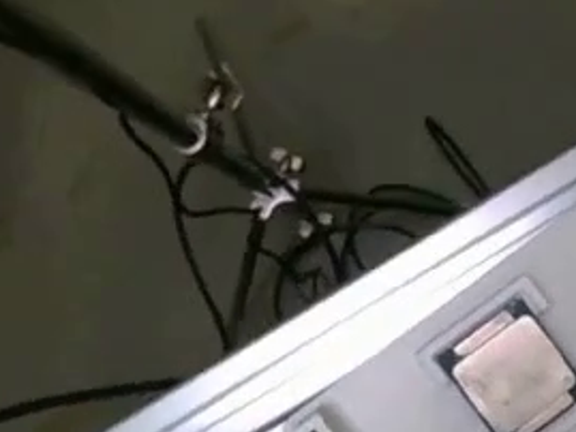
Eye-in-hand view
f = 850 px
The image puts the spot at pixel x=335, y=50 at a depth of one hundred twenty-eight centimetres.
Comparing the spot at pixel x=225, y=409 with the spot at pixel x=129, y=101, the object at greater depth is the spot at pixel x=129, y=101.
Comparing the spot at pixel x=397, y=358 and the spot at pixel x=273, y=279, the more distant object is the spot at pixel x=273, y=279.
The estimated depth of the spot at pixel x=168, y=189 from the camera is one hundred twenty-nine centimetres.
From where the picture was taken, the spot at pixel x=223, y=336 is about one hundred nineteen centimetres away.
